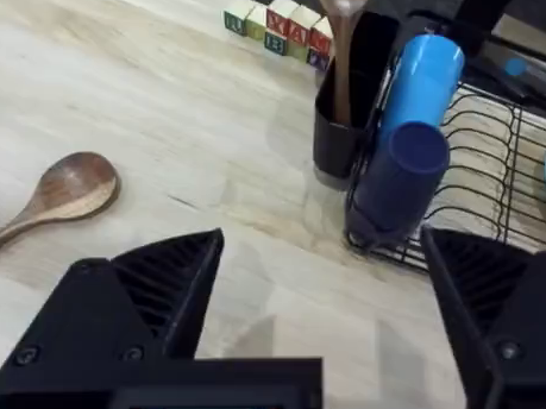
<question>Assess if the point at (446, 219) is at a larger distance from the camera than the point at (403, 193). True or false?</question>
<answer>True.</answer>
